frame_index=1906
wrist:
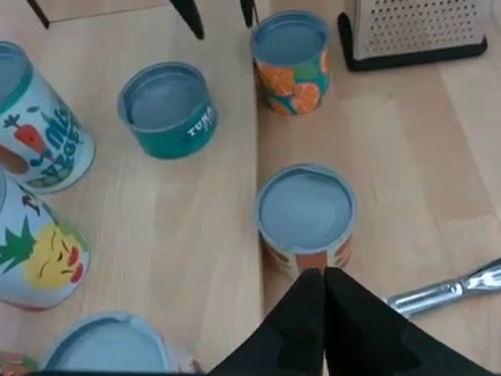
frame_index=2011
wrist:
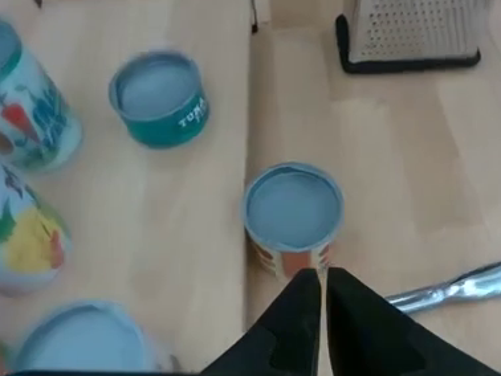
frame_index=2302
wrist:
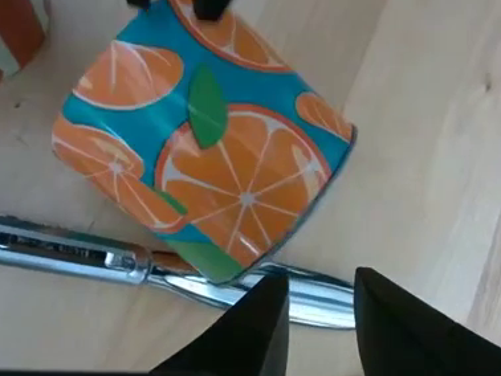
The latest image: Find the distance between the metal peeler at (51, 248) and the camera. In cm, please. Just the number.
13.1
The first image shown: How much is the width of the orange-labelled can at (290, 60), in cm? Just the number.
5.7
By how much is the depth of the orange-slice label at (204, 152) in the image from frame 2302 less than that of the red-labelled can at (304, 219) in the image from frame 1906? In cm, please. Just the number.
17.3
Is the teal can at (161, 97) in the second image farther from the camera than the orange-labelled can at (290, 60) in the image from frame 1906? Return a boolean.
false
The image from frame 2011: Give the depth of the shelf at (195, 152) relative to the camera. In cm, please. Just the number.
30.8
